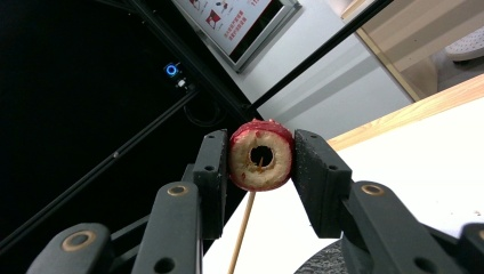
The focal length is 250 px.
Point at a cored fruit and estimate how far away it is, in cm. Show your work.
Position in the image: (260, 139)
Opposite edges: (258, 191), (262, 121)
Size in pixels = sqrt((262 - 258)**2 + (191 - 121)**2) = 70 px
True size ~ 3.0 cm
Distance = focal length * true size / size in pixels = 250 * 3.0 / 70 = 10.7 cm
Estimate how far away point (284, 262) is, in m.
0.32
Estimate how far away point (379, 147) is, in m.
0.35
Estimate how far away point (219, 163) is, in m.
0.08
